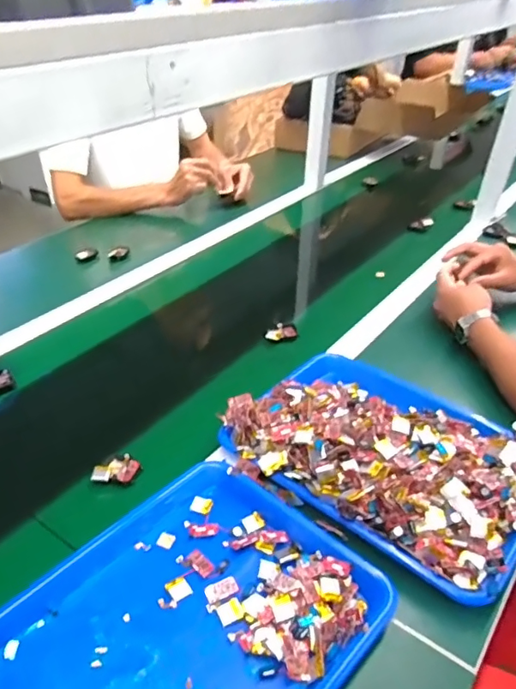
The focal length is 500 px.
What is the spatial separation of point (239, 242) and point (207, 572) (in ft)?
4.33

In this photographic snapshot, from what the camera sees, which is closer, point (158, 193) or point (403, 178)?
point (158, 193)

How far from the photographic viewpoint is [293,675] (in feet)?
1.23

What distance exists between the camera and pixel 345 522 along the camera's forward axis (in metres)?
0.48

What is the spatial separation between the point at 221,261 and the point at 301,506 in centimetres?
117.8

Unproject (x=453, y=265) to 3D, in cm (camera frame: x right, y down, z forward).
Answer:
(31.5, -12.1, 86.7)

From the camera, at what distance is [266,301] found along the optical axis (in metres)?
1.76

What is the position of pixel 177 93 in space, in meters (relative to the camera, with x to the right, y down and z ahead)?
(-0.058, -0.172, 0.383)

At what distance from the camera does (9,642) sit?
381mm

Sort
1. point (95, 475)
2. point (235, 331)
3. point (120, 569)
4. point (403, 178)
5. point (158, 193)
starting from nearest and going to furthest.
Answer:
point (120, 569)
point (95, 475)
point (158, 193)
point (403, 178)
point (235, 331)

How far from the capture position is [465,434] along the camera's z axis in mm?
570

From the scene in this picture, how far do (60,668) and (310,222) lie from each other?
4.073 feet

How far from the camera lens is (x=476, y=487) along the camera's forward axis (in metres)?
0.49

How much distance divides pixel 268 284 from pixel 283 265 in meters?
0.08

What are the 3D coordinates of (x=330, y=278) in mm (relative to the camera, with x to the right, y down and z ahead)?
(232, -201, 1705)

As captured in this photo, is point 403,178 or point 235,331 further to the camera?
point 235,331

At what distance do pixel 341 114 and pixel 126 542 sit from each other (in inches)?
57.29

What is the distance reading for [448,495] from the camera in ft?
1.65

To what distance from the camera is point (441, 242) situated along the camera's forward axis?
115.8cm

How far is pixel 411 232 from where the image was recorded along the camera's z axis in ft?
3.69

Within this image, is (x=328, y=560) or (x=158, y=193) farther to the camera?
(x=158, y=193)

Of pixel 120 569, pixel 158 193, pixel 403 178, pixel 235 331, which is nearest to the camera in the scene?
pixel 120 569

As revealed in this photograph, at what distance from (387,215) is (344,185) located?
201 millimetres
